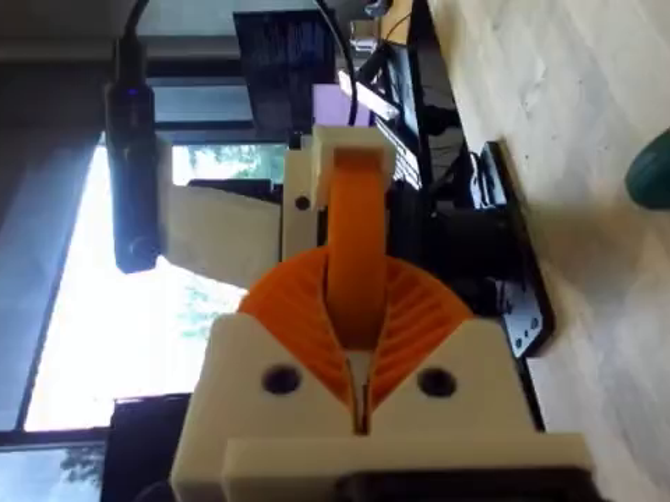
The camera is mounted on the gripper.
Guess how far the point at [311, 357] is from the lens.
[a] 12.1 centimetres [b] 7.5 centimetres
[a] 12.1 centimetres
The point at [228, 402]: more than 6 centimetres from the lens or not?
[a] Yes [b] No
[a] Yes
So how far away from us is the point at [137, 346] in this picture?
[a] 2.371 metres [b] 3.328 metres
[a] 2.371 metres
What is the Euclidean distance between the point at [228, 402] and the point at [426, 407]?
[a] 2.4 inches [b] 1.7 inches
[b] 1.7 inches
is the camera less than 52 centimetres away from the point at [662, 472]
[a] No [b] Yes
[b] Yes
